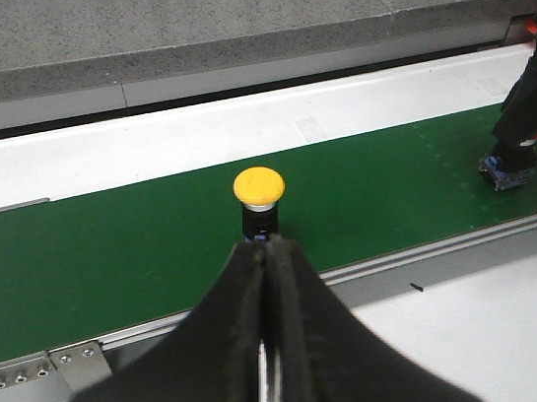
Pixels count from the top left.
Side to side, the width of the yellow button is about 35 millimetres.
